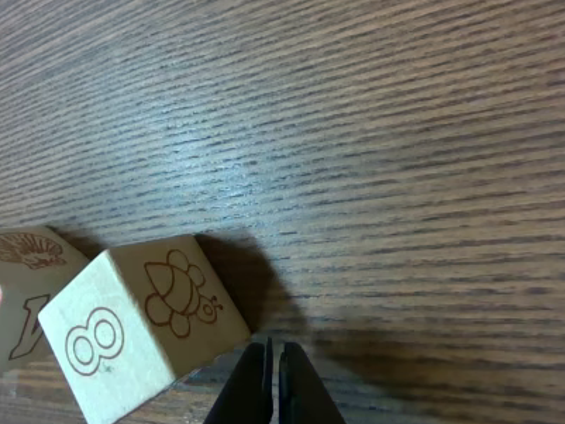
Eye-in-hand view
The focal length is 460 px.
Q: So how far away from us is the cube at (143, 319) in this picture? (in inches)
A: 3.5
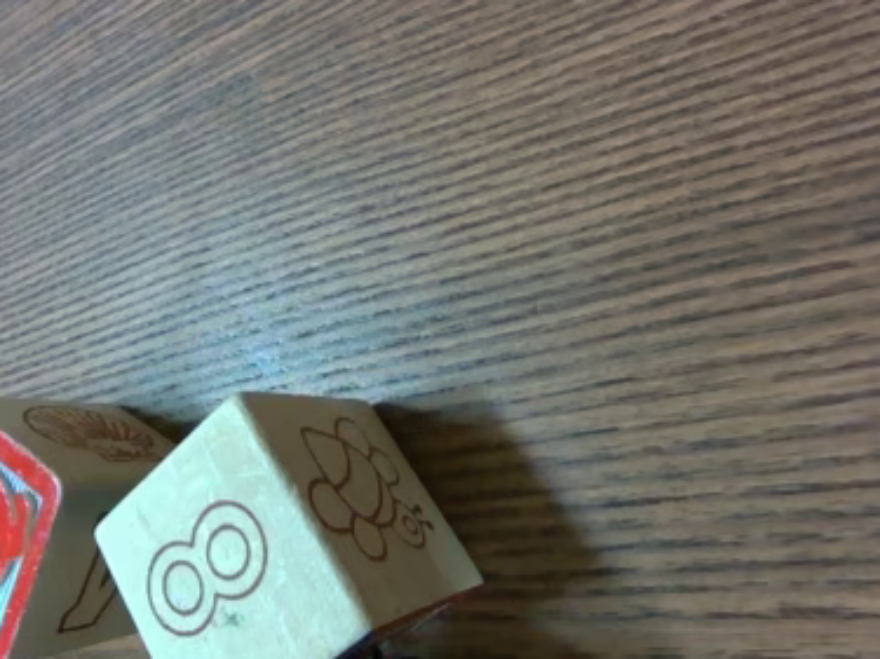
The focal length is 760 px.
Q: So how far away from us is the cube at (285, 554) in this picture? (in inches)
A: 3.2
